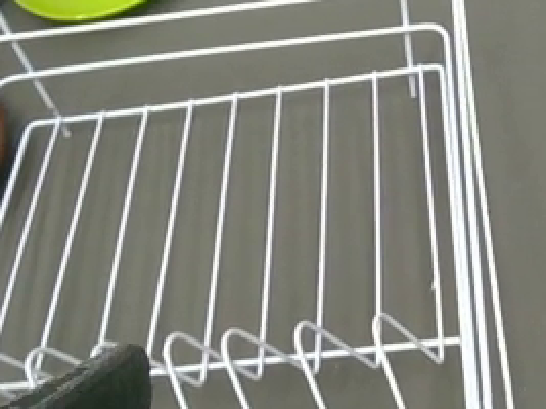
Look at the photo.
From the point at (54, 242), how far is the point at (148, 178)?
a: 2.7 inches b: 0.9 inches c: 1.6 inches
a
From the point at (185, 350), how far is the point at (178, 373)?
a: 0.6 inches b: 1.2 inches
a
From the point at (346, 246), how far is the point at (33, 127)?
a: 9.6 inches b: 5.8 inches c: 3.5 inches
a
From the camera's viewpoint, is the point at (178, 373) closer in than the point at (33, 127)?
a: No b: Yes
b
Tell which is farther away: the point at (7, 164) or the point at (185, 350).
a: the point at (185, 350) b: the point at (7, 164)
b
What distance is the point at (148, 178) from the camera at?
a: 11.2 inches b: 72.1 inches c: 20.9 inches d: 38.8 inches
c
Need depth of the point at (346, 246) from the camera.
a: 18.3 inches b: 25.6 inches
a
